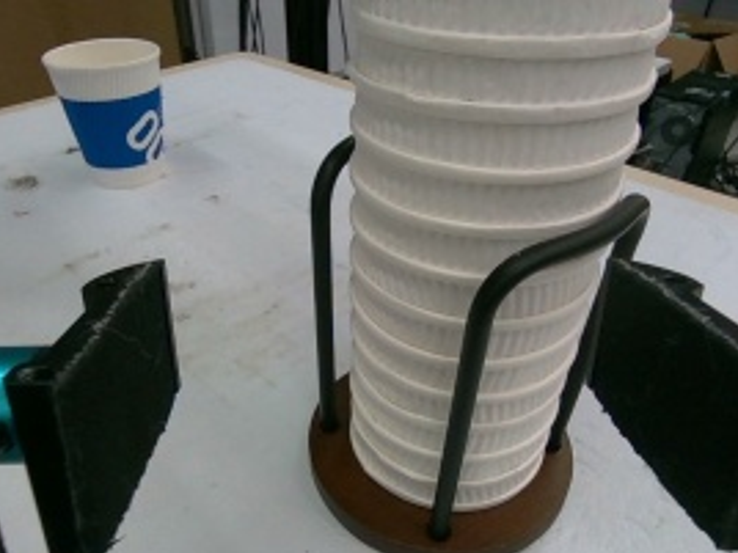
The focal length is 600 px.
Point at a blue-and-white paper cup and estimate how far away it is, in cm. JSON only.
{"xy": [103, 70], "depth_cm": 39.9}
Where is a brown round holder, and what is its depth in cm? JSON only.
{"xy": [497, 529], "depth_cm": 21.1}
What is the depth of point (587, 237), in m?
0.143
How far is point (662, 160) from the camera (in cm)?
168.5
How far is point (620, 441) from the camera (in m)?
0.255
